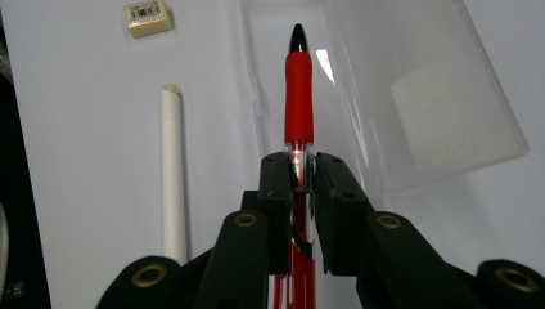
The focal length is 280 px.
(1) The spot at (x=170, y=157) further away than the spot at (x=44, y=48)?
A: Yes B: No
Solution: B
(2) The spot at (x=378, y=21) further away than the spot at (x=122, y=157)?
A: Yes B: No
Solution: A
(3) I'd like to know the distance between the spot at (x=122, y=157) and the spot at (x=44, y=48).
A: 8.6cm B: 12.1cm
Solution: B
